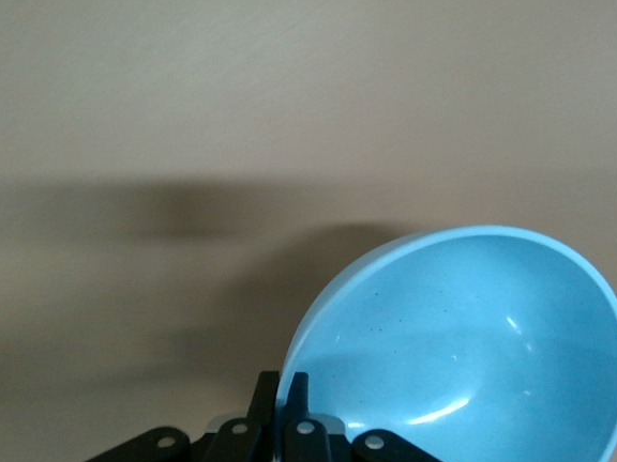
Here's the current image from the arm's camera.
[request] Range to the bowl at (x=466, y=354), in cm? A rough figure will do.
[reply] 17
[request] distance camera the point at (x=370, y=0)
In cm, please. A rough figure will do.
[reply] 19
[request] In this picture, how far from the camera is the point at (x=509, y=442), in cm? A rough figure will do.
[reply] 17
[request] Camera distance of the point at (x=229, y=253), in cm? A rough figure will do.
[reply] 21
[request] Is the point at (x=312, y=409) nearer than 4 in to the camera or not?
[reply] No
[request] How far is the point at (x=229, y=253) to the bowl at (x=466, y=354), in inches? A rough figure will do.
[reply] 5
